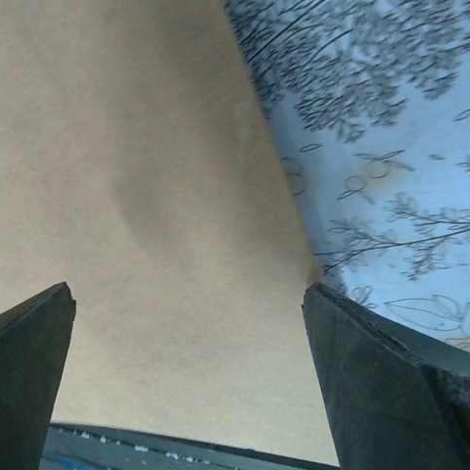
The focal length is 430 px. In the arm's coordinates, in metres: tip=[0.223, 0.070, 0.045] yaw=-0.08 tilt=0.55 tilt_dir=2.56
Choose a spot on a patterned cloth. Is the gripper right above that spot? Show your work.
Patterned cloth: at (429, 97)
Spot straight below the gripper: (228, 241)
Gap right in the image ~ 0.056 m
Gap up in the image ~ 0.065 m
Image right, in the arm's axes = (cos(yaw), sin(yaw)) = (cos(-0.08), sin(-0.08)) = (0.997, -0.080)
Image up, in the arm's axes = (-sin(yaw), cos(yaw)) = (0.080, 0.997)
Move = gap right * image right + gap up * image up = 0.056 * (0.997, -0.080) + 0.065 * (0.080, 0.997) = (0.061, 0.060) m
Target = tip + move = (0.223, 0.070) + (0.061, 0.060) = (0.284, 0.130) m
Length of the move = sqrt(0.061**2 + 0.060**2) = 0.086 m
Lined up (within 0.02 m)? 0.086 >= 0.02, so no
